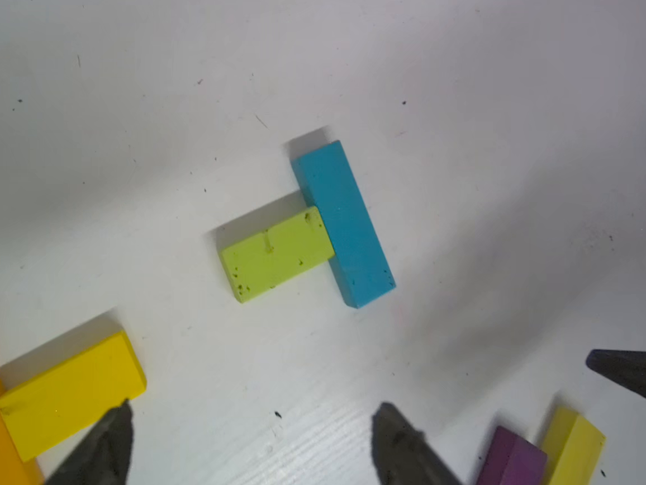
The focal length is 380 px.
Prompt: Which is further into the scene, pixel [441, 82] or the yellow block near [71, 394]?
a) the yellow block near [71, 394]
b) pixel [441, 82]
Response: b

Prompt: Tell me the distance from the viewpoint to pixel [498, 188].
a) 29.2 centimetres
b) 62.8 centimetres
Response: a

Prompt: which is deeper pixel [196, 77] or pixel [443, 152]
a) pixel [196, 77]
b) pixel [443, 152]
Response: b

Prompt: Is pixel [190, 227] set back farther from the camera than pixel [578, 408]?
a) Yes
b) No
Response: b

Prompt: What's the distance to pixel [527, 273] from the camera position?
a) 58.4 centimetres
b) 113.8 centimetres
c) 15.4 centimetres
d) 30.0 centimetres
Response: d

